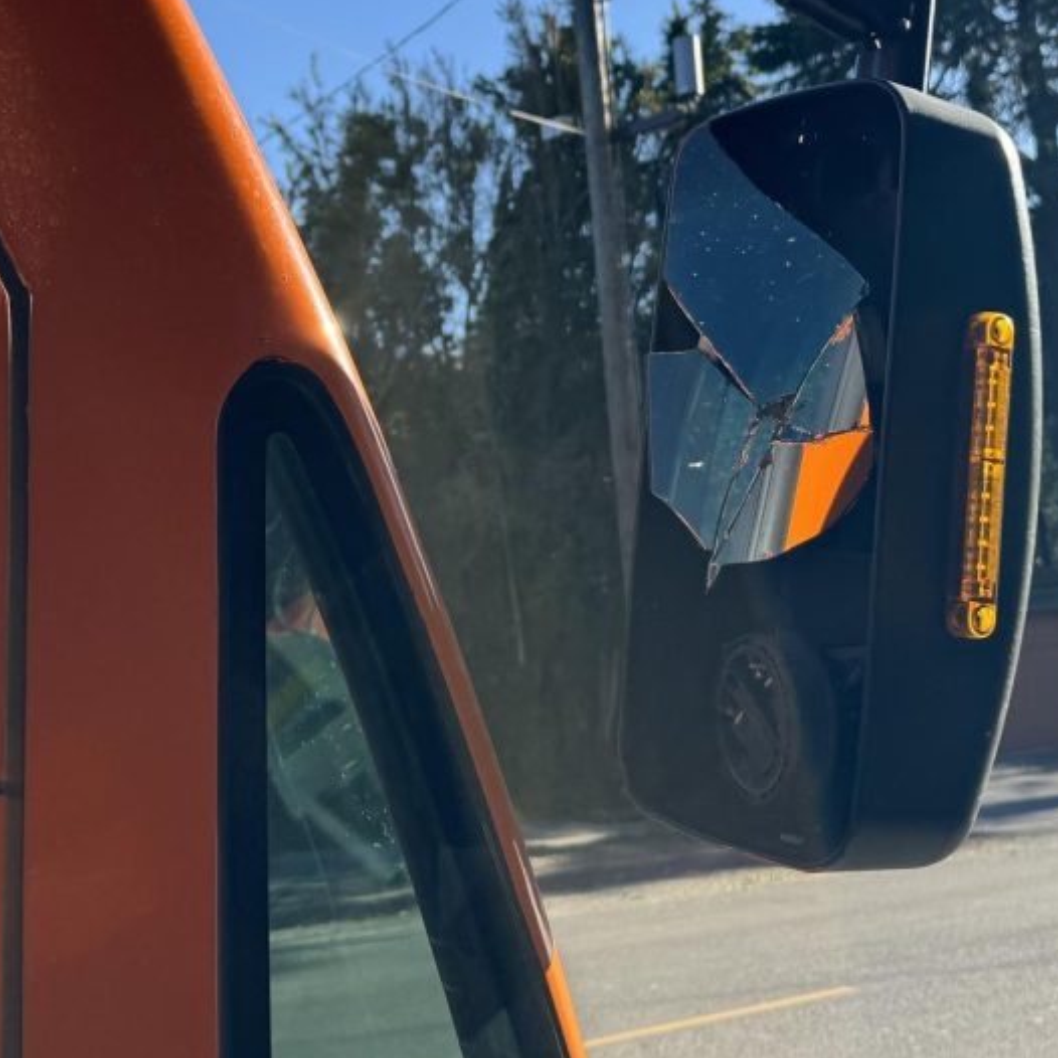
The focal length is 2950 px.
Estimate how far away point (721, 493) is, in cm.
166.3
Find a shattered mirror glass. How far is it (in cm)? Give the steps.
Location: (757, 371)
Edges: (709, 129), (767, 558)
Size in the image = sqrt((767 - 709)^2 + (558 - 129)^2) = 433 px
True size ≈ 24.4 cm
Distance = focal length * true size / size in the image = 2950 * 24.4 / 433 = 166.2 cm
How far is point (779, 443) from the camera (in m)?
1.645
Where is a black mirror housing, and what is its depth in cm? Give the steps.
Location: (831, 481)
Edges: (803, 865), (867, 83)
Size in the image = sqrt((867 - 803)^2 + (865 - 83)^2) = 785 px
True size ≈ 43.5 cm
Distance = focal length * true size / size in the image = 2950 * 43.5 / 785 = 163.5 cm
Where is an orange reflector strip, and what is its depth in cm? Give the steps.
Location: (984, 475)
Edges: (972, 640), (994, 312)
Size in the image = sqrt((994 - 972)^2 + (640 - 312)^2) = 329 px
True size ≈ 18.0 cm
Distance = focal length * true size / size in the image = 2950 * 18.0 / 329 = 161.4 cm
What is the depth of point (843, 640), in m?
1.630
